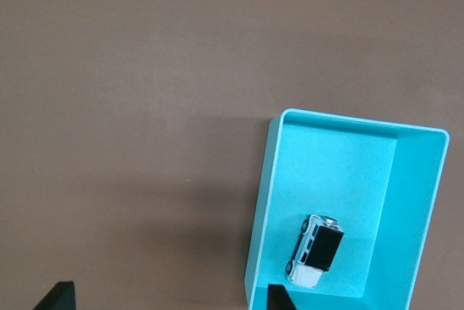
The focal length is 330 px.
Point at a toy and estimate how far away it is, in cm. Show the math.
Position in the image: (316, 248)
Endpoints: (301, 285), (327, 216)
Size in pixels = √((327 - 301)² + (285 - 216)²) = 74 px
True size ≈ 12.6 cm
Depth = focal length × true size / size in pixels = 330 × 12.6 / 74 = 56.2 cm
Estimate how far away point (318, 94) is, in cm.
53.9
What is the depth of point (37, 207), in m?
0.558
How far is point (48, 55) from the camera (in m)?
0.525
